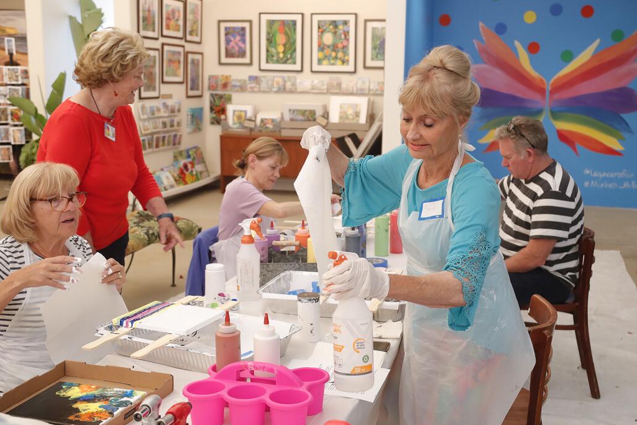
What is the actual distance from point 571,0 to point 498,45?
1.00m

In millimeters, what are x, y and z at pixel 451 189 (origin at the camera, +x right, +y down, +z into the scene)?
(395, -67, 2011)

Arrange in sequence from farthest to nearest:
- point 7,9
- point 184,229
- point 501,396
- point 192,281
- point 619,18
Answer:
1. point 7,9
2. point 619,18
3. point 184,229
4. point 192,281
5. point 501,396

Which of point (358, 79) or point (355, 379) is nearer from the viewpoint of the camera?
point (355, 379)

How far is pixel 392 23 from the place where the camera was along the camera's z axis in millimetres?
6318

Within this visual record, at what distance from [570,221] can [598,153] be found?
5780 millimetres

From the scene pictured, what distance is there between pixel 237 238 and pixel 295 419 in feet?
7.10

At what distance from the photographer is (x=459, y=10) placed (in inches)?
348

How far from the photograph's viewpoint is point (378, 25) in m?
9.27

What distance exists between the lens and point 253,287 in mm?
2515

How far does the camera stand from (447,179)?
81.0 inches

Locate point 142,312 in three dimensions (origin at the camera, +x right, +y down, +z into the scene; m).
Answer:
(-0.57, 0.32, 2.17)

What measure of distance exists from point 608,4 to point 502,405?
25.2ft

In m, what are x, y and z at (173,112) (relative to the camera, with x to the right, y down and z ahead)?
(-1.96, -1.35, 9.08)

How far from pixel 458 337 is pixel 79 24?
6990 mm

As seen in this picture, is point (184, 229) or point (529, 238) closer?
point (529, 238)

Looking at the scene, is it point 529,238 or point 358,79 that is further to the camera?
point 358,79

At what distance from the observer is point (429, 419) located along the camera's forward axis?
6.92 feet

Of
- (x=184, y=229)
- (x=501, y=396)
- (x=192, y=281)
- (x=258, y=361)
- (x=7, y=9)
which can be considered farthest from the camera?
(x=7, y=9)

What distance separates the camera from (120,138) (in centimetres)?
303

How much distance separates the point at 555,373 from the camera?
4.03 metres

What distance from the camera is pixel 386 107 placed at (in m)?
6.50

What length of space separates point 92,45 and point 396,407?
6.18ft
